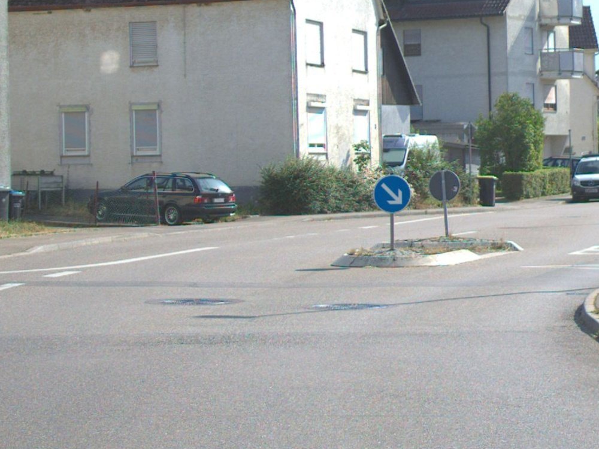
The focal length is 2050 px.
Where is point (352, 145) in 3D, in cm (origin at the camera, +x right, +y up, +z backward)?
(172, 256, -6684)

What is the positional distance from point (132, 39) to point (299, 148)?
647cm

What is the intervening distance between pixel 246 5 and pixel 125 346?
4749cm

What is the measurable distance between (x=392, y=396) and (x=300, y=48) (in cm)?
5057

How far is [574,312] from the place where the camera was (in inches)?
825

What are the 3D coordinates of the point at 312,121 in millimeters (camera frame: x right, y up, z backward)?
(399, 3130, -62888)

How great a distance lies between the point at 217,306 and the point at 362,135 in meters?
46.2

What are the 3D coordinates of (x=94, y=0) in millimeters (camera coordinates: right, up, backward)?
(-6452, 7012, -64834)

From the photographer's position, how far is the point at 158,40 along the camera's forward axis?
211 feet

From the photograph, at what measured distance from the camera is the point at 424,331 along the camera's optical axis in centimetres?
1815

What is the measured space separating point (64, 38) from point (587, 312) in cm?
4618

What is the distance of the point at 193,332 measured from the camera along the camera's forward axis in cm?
1824

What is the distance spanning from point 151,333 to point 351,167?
143ft

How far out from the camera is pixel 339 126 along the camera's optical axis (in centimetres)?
6567

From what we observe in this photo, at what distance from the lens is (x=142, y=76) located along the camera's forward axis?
212 ft

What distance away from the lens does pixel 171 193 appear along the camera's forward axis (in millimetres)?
52289

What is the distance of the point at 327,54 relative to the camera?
64.4m

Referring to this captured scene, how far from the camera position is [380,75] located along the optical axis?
7011cm
